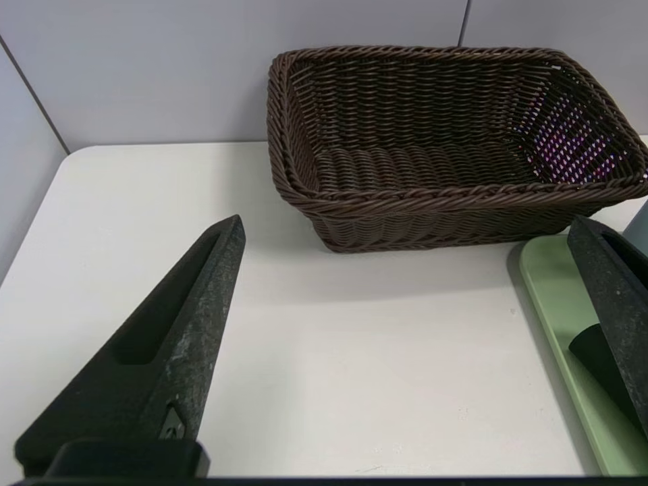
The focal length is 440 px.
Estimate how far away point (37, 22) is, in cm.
35.8
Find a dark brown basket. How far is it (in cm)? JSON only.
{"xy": [444, 147], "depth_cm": 47.2}
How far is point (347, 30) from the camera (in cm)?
39.7
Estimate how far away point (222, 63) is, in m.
0.406
